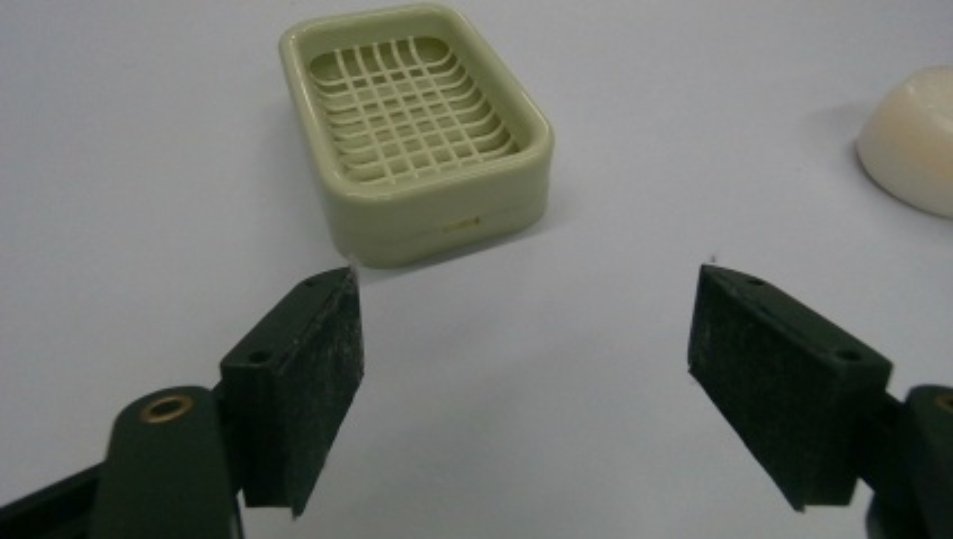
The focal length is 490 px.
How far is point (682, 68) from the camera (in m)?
0.262
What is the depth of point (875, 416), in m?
0.066
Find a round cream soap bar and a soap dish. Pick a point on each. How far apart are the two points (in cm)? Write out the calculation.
Round cream soap bar: pixel (904, 140), depth ≈ 19.5 cm
Soap dish: pixel (428, 131), depth ≈ 20.5 cm
Gap in the image plane ≈ 19.3 cm
Depth gap = 20.5 − 19.5 = 1.0 cm
Straight-line distance = √(gap in the image plane² + depth gap²) = √(19.3² + 1.0²) = 19.3 cm
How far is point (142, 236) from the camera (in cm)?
18.0
